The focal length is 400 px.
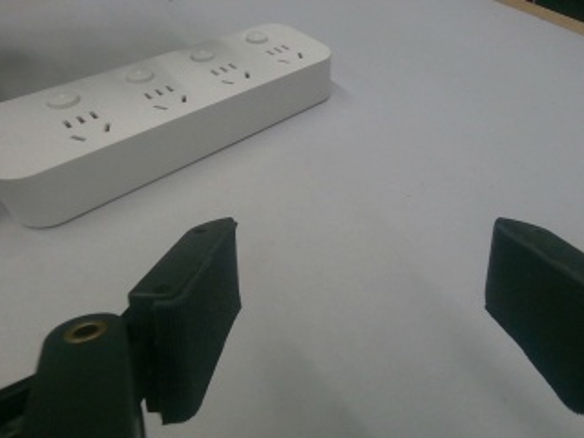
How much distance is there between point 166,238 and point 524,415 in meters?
0.17

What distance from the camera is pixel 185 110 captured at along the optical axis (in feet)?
0.70

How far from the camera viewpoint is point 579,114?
0.28m

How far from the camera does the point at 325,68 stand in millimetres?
260

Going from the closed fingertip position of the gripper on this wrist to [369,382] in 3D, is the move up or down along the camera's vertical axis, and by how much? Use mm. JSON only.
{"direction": "down", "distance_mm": 55}

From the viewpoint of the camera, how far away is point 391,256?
0.19m

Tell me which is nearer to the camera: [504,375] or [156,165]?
[504,375]

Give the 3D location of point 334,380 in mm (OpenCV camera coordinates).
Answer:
(16, 61, 148)

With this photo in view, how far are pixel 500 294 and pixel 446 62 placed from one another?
0.927 feet

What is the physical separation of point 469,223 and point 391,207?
0.04m

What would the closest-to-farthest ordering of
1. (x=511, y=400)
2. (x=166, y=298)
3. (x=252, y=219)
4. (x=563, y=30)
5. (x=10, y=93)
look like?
(x=166, y=298), (x=511, y=400), (x=252, y=219), (x=10, y=93), (x=563, y=30)

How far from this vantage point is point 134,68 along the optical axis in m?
0.24

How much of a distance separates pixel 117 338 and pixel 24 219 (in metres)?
0.16

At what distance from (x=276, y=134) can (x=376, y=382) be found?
16.0 cm

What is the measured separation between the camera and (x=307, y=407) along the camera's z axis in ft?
0.46

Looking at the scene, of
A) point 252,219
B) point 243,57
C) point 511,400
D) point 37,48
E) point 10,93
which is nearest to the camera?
point 511,400

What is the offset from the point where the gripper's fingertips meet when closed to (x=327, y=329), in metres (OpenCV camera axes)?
(-0.002, 0.039, 0.050)

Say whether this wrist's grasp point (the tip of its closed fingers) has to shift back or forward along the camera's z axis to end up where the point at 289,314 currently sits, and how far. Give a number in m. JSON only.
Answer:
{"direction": "forward", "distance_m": 0.055}

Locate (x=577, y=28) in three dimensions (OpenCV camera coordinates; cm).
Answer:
(30.9, -20.7, 40.6)

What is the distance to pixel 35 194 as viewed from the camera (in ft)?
0.60

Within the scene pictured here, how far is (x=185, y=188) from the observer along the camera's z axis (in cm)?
21.6

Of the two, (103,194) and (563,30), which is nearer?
(103,194)

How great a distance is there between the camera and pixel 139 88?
226 mm

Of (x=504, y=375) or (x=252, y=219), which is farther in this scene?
(x=252, y=219)

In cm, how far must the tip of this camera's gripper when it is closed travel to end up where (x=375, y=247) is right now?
8.3

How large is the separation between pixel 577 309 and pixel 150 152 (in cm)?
19.3

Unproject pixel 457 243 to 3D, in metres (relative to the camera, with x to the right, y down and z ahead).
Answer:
(0.082, 0.012, 0.192)
